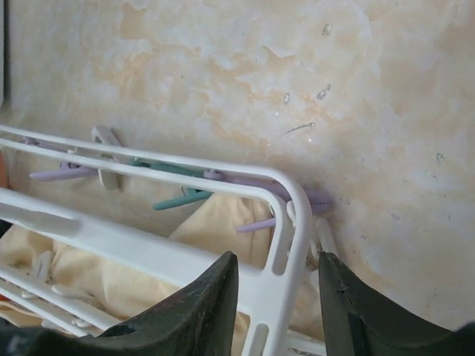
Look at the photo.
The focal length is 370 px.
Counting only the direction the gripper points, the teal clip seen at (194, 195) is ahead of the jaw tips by 8.7 cm.
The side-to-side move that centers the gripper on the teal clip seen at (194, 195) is 6.1 cm left.
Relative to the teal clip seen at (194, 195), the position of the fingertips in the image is lower.
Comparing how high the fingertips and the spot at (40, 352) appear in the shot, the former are higher.
